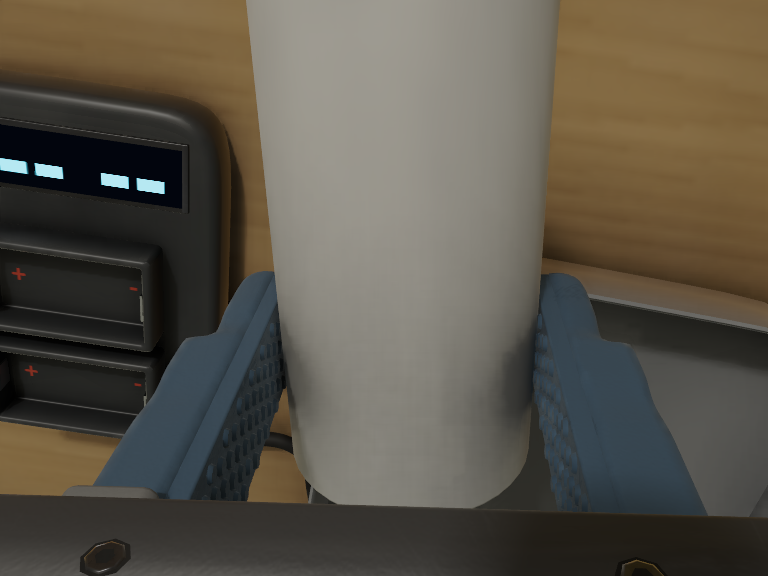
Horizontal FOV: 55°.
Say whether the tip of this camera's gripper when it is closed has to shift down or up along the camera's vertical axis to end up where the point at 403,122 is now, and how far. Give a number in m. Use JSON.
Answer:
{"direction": "up", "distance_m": 0.030}

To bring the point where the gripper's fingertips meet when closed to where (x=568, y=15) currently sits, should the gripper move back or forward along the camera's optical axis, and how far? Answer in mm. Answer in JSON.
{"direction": "forward", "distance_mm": 60}

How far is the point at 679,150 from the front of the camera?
24.2cm

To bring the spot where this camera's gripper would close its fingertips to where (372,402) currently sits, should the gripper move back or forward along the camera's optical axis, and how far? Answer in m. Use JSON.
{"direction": "back", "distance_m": 0.033}

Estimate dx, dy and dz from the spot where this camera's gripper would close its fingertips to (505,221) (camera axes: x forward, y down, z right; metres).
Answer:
(-0.044, -0.016, 0.014)

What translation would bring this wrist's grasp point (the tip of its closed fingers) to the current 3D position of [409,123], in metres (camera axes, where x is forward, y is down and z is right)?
(-0.056, -0.029, -0.002)

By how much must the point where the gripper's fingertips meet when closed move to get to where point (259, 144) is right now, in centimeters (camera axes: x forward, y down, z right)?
(8.7, -5.4, -4.8)

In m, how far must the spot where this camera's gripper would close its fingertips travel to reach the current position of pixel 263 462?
0.181

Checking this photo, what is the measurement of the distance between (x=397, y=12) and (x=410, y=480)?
8.2cm

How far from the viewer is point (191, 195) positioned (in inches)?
9.51

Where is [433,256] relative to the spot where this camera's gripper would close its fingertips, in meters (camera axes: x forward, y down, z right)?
(-0.047, -0.010, 0.002)

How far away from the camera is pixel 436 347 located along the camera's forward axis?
0.125 m

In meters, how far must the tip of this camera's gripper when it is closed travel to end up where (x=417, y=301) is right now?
0.043

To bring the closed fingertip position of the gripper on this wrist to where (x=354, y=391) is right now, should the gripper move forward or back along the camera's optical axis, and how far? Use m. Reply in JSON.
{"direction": "back", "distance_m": 0.033}

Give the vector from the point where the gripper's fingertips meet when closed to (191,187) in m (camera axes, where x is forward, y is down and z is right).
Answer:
(0.077, -0.038, -0.069)

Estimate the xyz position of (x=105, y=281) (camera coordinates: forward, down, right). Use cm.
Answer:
(25.8, -0.2, -9.7)

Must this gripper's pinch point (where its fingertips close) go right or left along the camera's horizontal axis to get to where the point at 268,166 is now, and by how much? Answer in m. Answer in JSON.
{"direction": "left", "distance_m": 0.026}

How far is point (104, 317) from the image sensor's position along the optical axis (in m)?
0.265

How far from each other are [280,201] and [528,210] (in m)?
0.042

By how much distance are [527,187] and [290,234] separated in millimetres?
40
